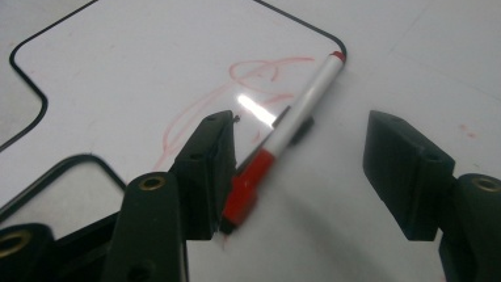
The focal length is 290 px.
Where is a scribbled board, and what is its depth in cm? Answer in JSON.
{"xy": [176, 49], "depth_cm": 20.4}
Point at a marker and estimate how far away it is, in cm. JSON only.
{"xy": [241, 197], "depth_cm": 13.9}
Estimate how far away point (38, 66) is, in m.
0.20
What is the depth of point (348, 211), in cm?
14.3
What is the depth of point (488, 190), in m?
0.07
